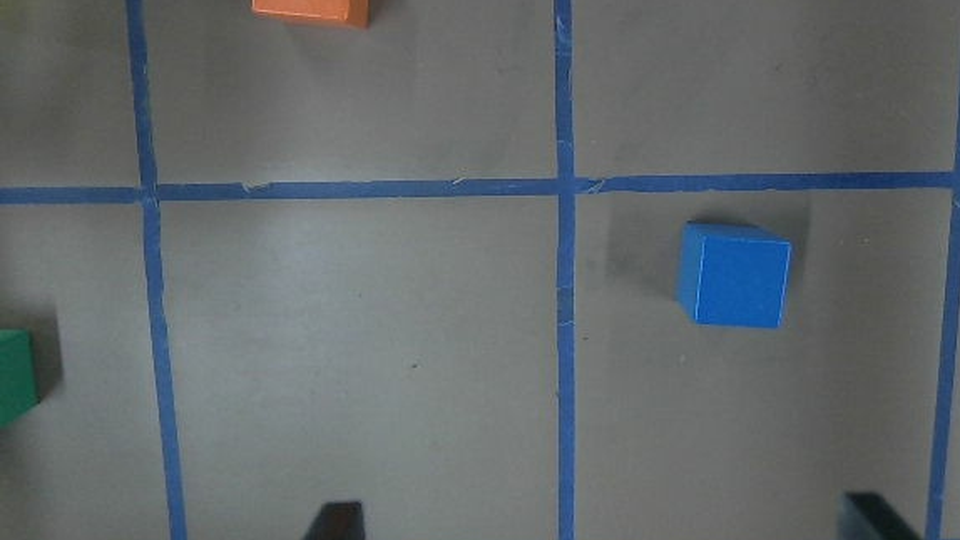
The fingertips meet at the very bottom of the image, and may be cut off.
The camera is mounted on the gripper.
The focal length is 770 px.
### Along the approach vector, what's the offset from the TCP to the blue block?
(A) 0.172m
(B) 0.265m
(C) 0.409m
(B) 0.265m

### How far apart sideways are the gripper tips and the blue block, and in what direction?
(A) 0.093m to the right
(B) 0.093m to the left
(A) 0.093m to the right

### What advance is still needed to bring the fingertips level with the green cube?
(A) 0.514m
(B) 0.294m
(C) 0.097m
(D) 0.169m
(B) 0.294m

### what sideways move puts the gripper in line with the green cube?
(A) 0.322m to the right
(B) 0.322m to the left
(B) 0.322m to the left

